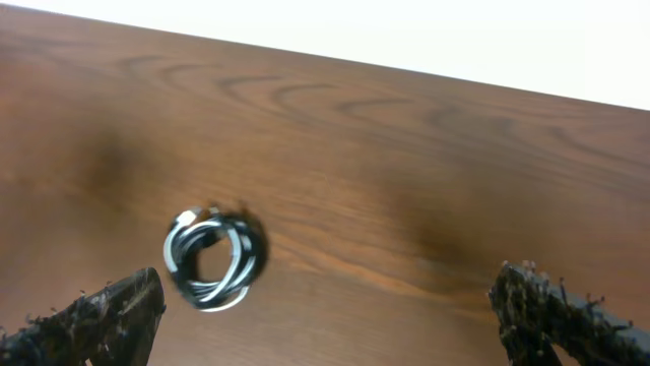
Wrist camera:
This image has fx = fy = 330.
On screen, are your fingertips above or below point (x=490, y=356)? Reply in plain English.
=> In the photo, the fingertips are above point (x=490, y=356).
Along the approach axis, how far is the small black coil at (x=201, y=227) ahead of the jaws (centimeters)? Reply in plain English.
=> The remaining forward travel before the fingers are even with the small black coil is 25.3 cm.
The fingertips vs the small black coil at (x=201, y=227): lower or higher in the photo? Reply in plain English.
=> The fingertips are lower in the photo.
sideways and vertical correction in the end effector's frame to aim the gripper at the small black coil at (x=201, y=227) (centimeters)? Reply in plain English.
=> Aligning the claw with the small black coil at (x=201, y=227) in the end effector's frame takes 14.1 cm left and 13.6 cm down.
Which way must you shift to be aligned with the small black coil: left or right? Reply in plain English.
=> In the photo, the small black coil is found to the left of the gripper.
